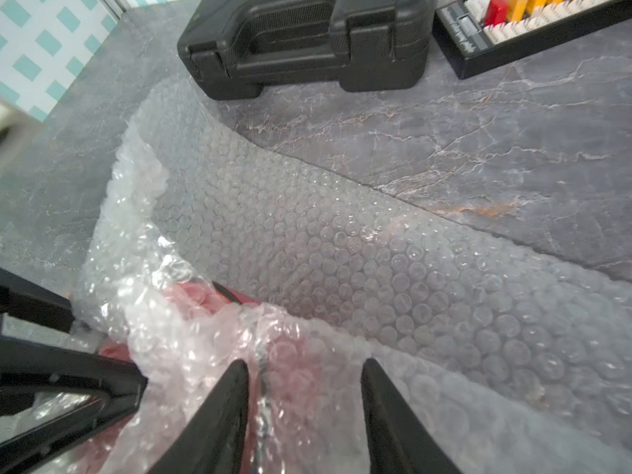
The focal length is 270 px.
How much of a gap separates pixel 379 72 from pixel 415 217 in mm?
121

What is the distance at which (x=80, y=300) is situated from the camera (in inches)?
4.89

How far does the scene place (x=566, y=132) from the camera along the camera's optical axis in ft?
0.618

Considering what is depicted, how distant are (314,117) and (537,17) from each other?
18.7 cm

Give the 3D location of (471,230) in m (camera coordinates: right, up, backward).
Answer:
(0.104, 0.004, -0.182)

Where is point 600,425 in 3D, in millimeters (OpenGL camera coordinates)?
(134, -83, -133)

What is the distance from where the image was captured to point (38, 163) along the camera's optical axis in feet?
1.322

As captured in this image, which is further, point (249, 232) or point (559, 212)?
point (249, 232)

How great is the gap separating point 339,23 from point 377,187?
0.394 ft

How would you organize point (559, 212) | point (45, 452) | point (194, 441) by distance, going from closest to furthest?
1. point (194, 441)
2. point (45, 452)
3. point (559, 212)

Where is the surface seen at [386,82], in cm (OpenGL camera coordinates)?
(6.1, 12.7, -23.3)

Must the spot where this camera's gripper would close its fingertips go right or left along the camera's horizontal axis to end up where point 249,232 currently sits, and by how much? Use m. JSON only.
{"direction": "left", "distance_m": 0.057}

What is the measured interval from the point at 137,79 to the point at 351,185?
420 mm

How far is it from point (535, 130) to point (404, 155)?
3.53 inches

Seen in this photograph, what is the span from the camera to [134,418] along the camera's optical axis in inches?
4.34

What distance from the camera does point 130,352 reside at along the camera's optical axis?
0.367ft

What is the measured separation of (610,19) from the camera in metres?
0.204

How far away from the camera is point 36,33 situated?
45.2 centimetres

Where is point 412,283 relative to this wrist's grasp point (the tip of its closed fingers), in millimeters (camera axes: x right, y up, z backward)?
(67, 20, -84)

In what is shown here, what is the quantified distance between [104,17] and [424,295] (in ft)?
2.568

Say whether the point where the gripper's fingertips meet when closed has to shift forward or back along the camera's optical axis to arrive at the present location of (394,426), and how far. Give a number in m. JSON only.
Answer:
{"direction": "back", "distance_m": 0.029}

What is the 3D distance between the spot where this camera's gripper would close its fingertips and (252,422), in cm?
2.8

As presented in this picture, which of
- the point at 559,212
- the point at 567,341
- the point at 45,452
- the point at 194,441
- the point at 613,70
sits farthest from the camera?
the point at 613,70

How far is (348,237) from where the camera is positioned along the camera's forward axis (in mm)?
207

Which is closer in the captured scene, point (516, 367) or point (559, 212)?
point (516, 367)

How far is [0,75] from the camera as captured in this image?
0.427 metres

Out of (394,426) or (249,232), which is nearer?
(394,426)
